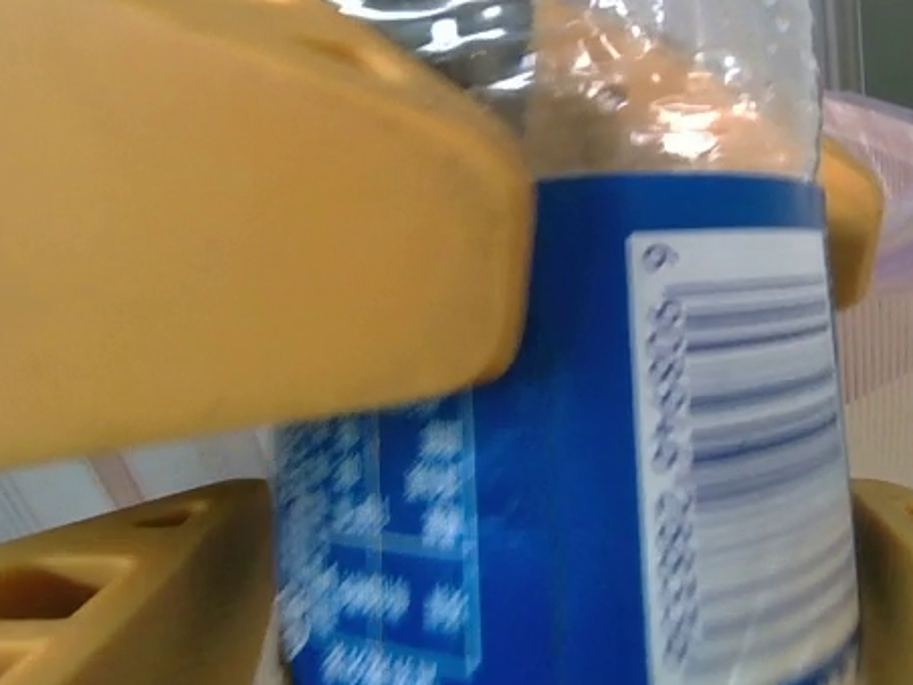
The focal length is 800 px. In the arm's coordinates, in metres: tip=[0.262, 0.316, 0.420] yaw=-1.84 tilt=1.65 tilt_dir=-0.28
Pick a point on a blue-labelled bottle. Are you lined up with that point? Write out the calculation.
Blue-labelled bottle: pixel (606, 532)
Going straight down, the gripper lands at: (552, 516)
Error right in the image ≈ 0.009 m
Error up in the image ≈ -0.028 m
Image right, in the arm's axes = (cos(yaw), sin(yaw)) = (cos(-1.84), sin(-1.84)) = (-0.266, -0.964)
Image up, in the arm's axes = (-sin(yaw), cos(yaw)) = (0.964, -0.266)
Move = error right × image right + error up × image up = 0.009 × (-0.266, -0.964) + (-0.028) × (0.964, -0.266) = (-0.029, -0.001) m
New position = tip + move = (0.262, 0.316) + (-0.029, -0.001) = (0.233, 0.315) m
Distance to move = √((-0.029)² + (-0.001)²) = 0.029 m
Lined up (within 0.02 m)? 0.029 ≥ 0.02, so no
